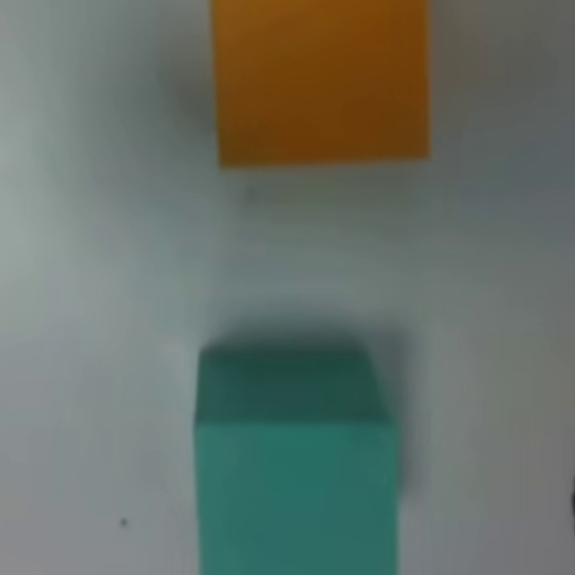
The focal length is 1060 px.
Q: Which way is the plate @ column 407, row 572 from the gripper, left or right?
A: not in frame
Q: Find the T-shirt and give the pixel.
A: not in this picture
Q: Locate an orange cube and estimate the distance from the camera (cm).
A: column 320, row 52, 19.8 cm
